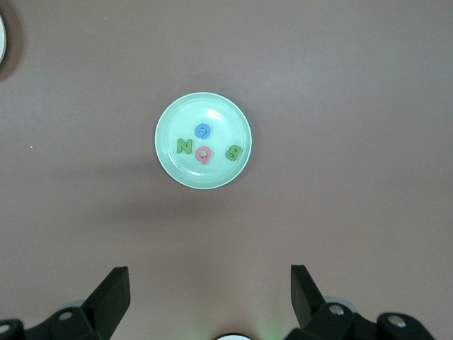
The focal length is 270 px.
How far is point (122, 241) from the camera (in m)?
0.629
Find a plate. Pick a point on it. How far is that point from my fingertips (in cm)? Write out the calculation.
Where the fingertips would meet: pixel (210, 270), depth ≈ 16.4 cm
Plate: pixel (203, 134), depth ≈ 57.8 cm
Ahead = object depth - fingertip depth = 57.8 - 16.4 = 41.4 cm
Right of the fingertips ≈ -4.1 cm
Down from the fingertips ≈ -13.7 cm
Straight-line distance = √(ahead² + right² + down²) = √(41.4² + (-4.1)² + (-13.7)²) = 43.8 cm
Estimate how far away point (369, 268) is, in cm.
64.5
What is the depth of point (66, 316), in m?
0.103
